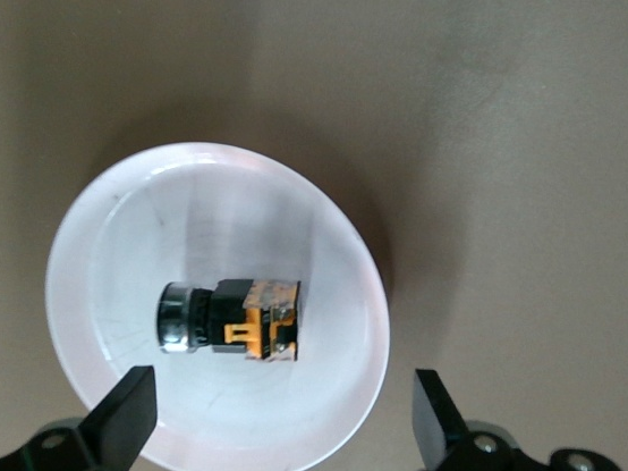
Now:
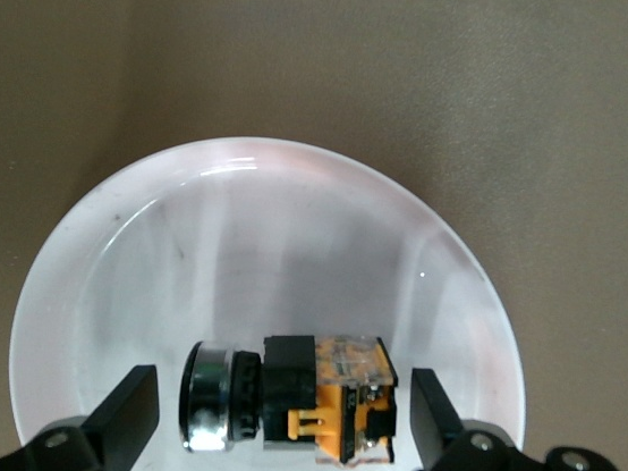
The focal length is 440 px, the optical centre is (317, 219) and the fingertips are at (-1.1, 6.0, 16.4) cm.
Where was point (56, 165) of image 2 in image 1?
[71, 158]
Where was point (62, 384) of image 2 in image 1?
[83, 315]
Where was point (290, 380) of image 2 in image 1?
[227, 306]
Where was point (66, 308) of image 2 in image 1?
[83, 261]
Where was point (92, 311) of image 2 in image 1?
[101, 263]
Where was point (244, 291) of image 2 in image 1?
[206, 248]
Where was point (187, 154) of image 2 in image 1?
[162, 153]
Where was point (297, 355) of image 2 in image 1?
[237, 291]
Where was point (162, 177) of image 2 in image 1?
[146, 169]
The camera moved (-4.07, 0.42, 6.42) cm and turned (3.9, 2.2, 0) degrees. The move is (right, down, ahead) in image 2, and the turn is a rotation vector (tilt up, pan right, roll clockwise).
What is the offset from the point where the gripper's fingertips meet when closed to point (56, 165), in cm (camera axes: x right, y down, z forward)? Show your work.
Match in image 1: (71, 158)
Lens distortion: small
With the camera's turn undone = (71, 158) rotated by (-3.9, -2.2, 0) degrees = (50, 187)
Disparity in y = 187 - 165 = 22 px
Pixels from centre = 187 - 219 = -32 px
Depth = (focal length · move down - pixels from centre · move ahead) / disparity = (440 · 0.42 - (-32) · 6.42) / 22 = (184.8 - (-205.44)) / 22 = 390.24 / 22 = 17.7 cm
Right of the camera = (x - centre x) · depth / focal length = (56 - 317) · 17.7 / 440 = -10.5 cm
Down from the camera = (y - centre y) · depth / focal length = (165 - 219) · 17.7 / 440 = -2.2 cm
From the fingertips = (right, down, depth) - fingertips = (-10.5, -2.2, 17.7) - (-1.1, 6.0, 16.4) = (-9.4, -8.2, 1.3) cm
Is that point where the fingertips would close? no
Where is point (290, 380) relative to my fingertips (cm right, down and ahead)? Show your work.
Match in image 1: (227, 306)
Lens distortion: small
With the camera's turn undone = (227, 306) rotated by (-3.9, -2.2, 0) degrees = (208, 339)
Disparity in x = 208 - 290 = -82 px
Pixels from centre = 208 - 317 = -109 px
Depth = (focal length · move right - pixels from centre · move ahead) / disparity = (440 · (-4.07) - (-109) · 6.42) / (-82) = (-1790.8 - (-699.78)) / (-82) = -1091.02 / (-82) = 13.3 cm
Right of the camera = (x - centre x) · depth / focal length = (290 - 317) · 13.3 / 440 = -0.8 cm
Down from the camera = (y - centre y) · depth / focal length = (380 - 219) · 13.3 / 440 = 4.9 cm
From the fingertips = (right, down, depth) - fingertips = (-0.8, 4.9, 13.3) - (-1.1, 6.0, 16.4) = (0.3, -1.1, -3.1) cm
Is that point where the fingertips would close? maybe
